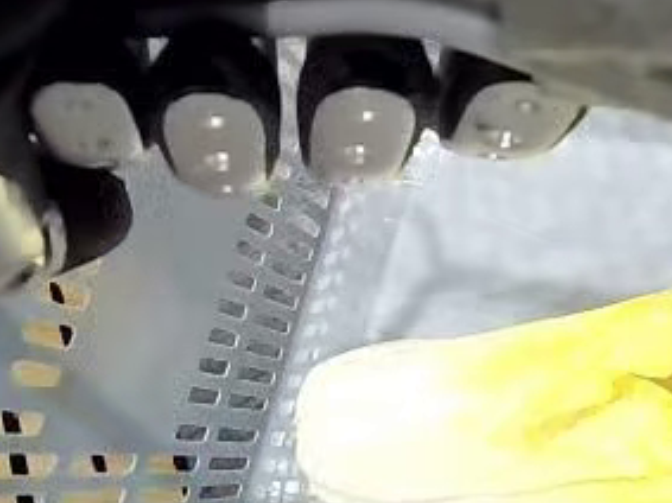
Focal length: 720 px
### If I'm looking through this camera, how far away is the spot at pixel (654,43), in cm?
It's 6.7 cm away.

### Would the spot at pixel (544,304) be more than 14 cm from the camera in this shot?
yep

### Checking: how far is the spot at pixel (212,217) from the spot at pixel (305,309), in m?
Close to 0.100 m.

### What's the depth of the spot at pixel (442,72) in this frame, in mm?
The camera is 89 mm from the spot at pixel (442,72).

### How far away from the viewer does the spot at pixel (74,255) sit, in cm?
The depth is 10.2 cm.

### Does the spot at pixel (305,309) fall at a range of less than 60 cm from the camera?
yep

